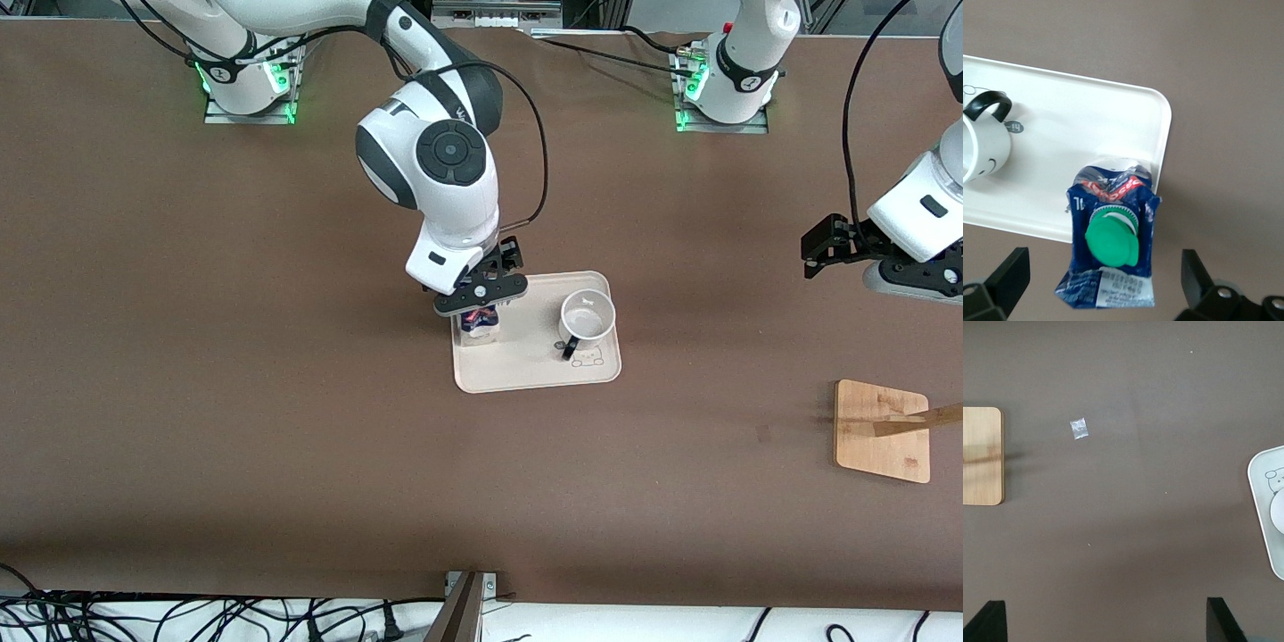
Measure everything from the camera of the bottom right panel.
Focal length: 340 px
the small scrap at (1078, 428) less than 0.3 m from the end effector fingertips Nope.
